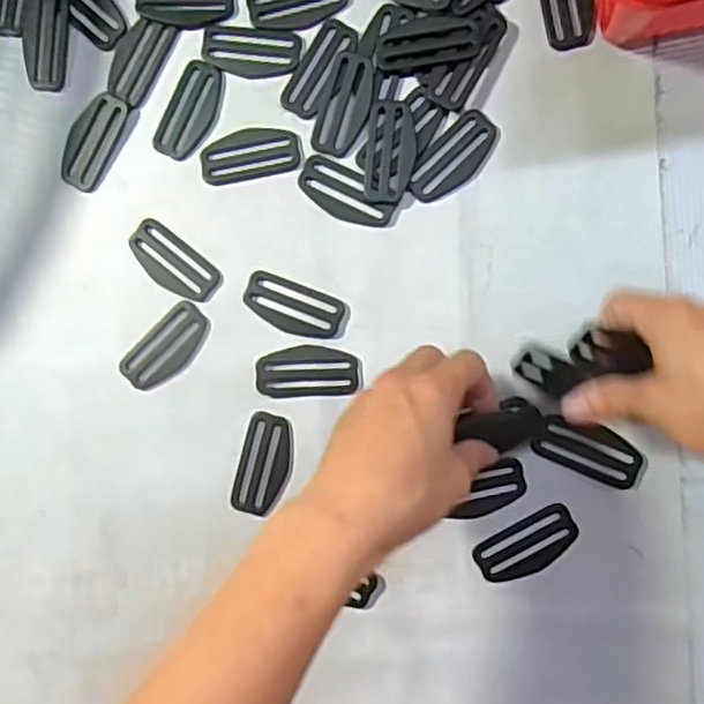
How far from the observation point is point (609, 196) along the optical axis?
411mm

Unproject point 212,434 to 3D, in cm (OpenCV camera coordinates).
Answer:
(-8.4, 5.0, 43.1)

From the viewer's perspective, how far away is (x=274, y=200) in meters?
0.43

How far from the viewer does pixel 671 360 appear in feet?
1.02

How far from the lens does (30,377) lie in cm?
45.0

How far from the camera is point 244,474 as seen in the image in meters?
0.43

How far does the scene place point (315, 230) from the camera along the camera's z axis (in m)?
0.43

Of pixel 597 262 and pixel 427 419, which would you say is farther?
pixel 597 262

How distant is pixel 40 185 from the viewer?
45.4 cm

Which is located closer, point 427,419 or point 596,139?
point 427,419

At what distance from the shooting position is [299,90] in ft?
1.41

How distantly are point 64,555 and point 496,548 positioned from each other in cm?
26.2

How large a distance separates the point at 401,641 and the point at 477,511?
0.09 metres

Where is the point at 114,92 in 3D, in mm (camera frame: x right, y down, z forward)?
(-147, -161, 444)

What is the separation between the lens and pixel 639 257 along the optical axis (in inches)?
16.03

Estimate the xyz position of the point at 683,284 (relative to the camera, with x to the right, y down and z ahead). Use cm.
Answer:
(18.7, -3.8, 40.4)

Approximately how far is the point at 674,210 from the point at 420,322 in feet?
0.51

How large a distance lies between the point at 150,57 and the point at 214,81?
0.145ft

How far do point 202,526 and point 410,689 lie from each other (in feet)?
0.50

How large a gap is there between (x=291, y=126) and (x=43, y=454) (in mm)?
253
